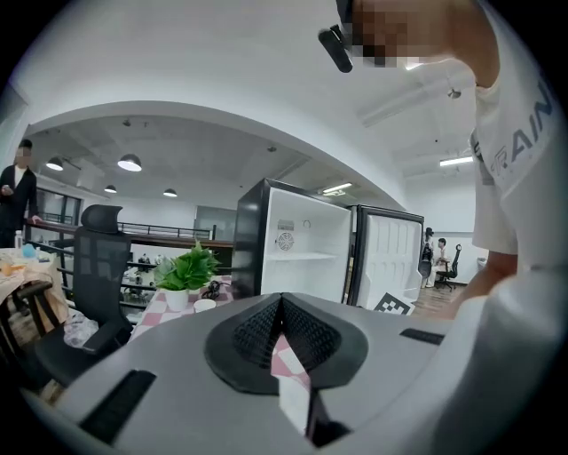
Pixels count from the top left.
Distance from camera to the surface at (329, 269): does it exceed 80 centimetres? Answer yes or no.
no
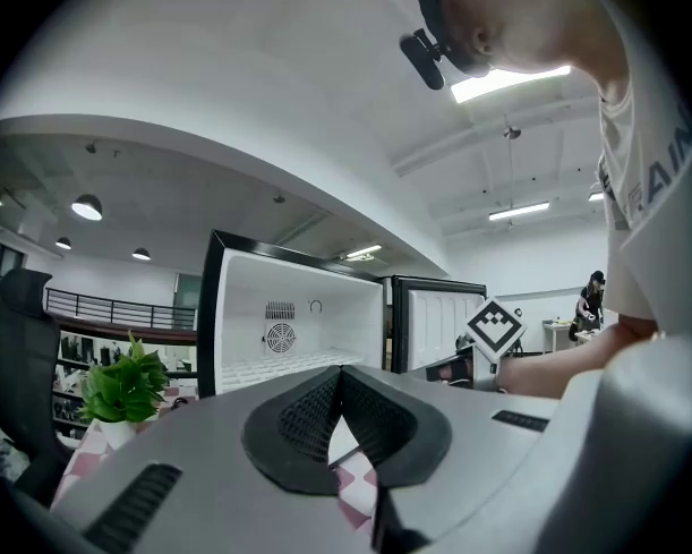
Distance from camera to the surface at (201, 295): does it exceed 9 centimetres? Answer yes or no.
yes
